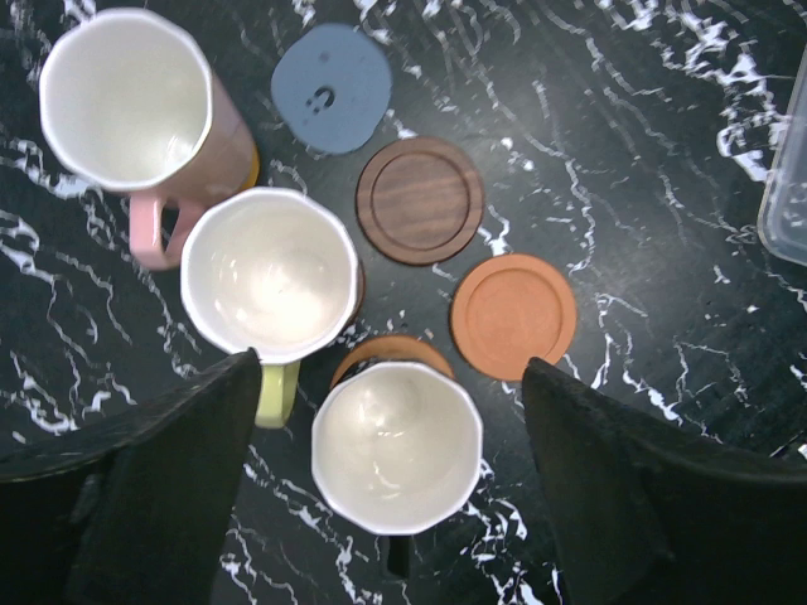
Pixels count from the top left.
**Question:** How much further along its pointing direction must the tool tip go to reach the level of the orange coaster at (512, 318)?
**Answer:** It's 13.7 centimeters.

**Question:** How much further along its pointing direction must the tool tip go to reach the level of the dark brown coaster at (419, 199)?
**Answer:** It's 19.7 centimeters.

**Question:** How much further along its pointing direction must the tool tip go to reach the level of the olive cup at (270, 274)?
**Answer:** It's 14.8 centimeters.

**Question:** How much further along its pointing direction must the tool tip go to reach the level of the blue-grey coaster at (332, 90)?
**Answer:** It's 25.6 centimeters.

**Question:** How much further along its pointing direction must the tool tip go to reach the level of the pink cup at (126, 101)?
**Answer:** It's 16.5 centimeters.

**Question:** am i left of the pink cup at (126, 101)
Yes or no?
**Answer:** No.

